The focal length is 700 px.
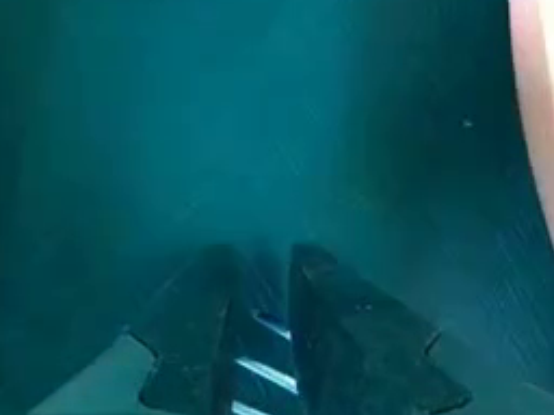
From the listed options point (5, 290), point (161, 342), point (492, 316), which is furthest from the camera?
point (492, 316)

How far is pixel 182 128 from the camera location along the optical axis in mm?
116

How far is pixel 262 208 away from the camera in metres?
0.119

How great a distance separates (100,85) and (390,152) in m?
0.052

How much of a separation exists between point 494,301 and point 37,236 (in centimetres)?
8.0

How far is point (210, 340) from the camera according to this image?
0.240ft

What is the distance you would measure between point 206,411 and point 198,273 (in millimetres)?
32

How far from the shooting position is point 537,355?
5.19 inches

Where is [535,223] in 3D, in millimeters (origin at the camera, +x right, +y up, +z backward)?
(46, -3, -132)

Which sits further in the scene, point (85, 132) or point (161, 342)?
point (85, 132)

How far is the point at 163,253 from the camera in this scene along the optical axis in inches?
4.51

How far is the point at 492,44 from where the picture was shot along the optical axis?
0.130 meters

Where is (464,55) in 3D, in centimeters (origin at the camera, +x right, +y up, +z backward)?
(3.3, 2.8, -12.9)

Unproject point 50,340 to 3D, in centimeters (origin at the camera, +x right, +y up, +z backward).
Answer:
(-3.6, -2.1, -11.0)

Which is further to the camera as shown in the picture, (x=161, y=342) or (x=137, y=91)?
(x=137, y=91)

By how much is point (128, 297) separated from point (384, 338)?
0.051 meters

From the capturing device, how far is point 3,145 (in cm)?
10.9

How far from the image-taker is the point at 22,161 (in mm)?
110

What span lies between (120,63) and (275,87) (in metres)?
0.027

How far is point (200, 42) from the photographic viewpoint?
0.118m

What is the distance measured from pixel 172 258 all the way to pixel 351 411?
0.156 ft

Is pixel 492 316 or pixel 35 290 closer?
pixel 35 290

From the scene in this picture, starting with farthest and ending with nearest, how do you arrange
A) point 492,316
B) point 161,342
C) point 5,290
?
point 492,316 > point 5,290 > point 161,342
